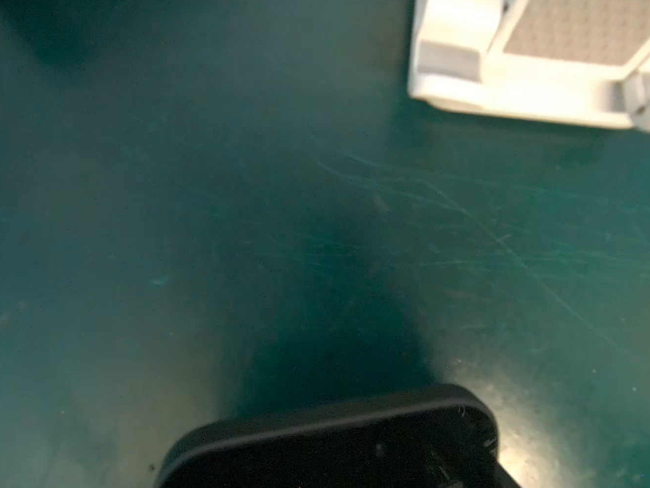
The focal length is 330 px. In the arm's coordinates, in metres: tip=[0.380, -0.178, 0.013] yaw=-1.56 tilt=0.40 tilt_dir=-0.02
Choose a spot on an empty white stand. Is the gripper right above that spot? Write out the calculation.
Empty white stand: at (566, 56)
Spot straight below the gripper: (337, 460)
Gap right in the picture ≈ 0.052 m
Gap up in the picture ≈ 0.099 m
Picture right, in the arm's axes = (cos(yaw), sin(yaw)) = (cos(-1.56), sin(-1.56)) = (0.011, -1.000)
Picture up, in the arm's axes = (-sin(yaw), cos(yaw)) = (1.000, 0.011)
Move = gap right × picture right + gap up × picture up = 0.052 × (0.011, -1.000) + 0.099 × (1.000, 0.011) = (0.100, -0.051) m
Goal = tip + move = (0.380, -0.178) + (0.100, -0.051) = (0.480, -0.229) m
Distance to move = √(0.100² + (-0.051)²) = 0.112 m
Lined up (within 0.02 m)? 0.112 ≥ 0.02, so no
